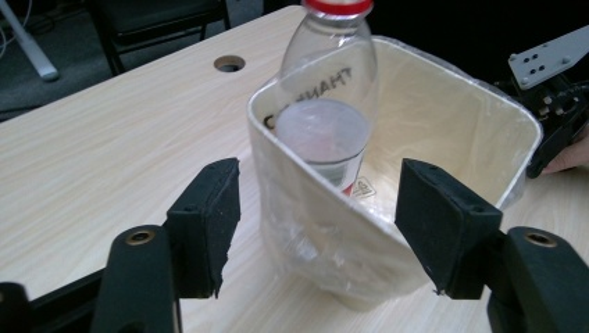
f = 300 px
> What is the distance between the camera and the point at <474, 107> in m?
around 0.236 metres
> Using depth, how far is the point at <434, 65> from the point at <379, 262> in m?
around 0.170 metres
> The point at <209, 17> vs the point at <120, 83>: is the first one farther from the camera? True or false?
true
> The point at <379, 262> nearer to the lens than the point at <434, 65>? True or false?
true
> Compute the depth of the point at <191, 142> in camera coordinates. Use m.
around 0.366 metres
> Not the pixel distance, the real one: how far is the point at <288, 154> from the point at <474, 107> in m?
around 0.163 metres
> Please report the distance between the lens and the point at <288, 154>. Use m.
around 0.173 metres
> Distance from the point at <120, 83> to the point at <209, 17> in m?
around 0.770 metres
